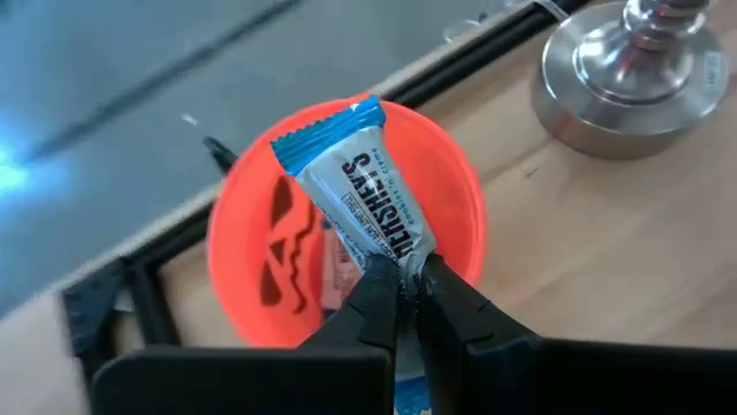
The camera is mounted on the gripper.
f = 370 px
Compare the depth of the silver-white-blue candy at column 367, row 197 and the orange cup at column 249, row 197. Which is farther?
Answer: orange cup
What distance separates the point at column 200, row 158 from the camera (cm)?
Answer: 138.7
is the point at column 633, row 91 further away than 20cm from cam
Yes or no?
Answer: Yes
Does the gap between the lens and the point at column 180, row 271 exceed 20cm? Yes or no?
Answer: Yes
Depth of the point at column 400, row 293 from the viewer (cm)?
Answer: 8.9
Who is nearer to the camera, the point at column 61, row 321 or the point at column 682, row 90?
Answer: point at column 682, row 90
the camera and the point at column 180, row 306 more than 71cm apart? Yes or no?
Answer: No
